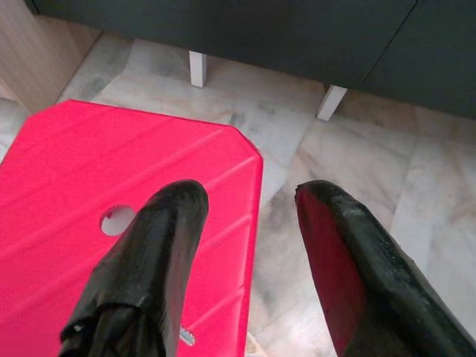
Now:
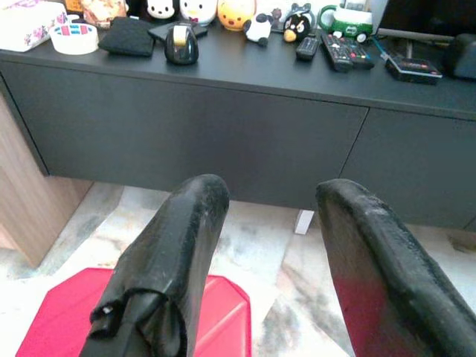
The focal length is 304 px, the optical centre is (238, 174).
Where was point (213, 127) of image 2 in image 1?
out of view
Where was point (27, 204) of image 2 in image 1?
[18, 48]
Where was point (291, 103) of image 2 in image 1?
out of view
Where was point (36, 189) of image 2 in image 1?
[26, 31]
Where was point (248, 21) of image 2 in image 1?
out of view
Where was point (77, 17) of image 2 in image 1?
out of view
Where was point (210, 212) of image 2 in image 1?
on the gripper
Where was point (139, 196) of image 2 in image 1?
[148, 61]
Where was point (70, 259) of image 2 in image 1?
hidden
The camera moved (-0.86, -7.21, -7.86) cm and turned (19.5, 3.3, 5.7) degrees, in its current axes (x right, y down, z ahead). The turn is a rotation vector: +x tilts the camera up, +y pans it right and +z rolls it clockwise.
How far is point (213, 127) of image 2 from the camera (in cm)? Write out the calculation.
Same point in image 1: out of view, so can't triangulate
Depth by eye ≈ 66.3 cm
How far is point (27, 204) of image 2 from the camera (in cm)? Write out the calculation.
Same point in image 1: (18, 48)
Lens distortion: small
Corrected for the turn = (18, 48) rotated by (-19.5, -3.3, -5.7) degrees = (0, 177)
Shift in x = 0 − 27 = -27 px
Pixels from centre = 0 − 238 = -238 px
Depth = (focal length × move right − pixels from centre × move ahead) ÷ shift = (304 × (-0.86) − (-238) × (-7.86)) ÷ (-27) = (-261.44 − 1870.68) ÷ (-27) = -2132.12 ÷ (-27) = 79.0 cm
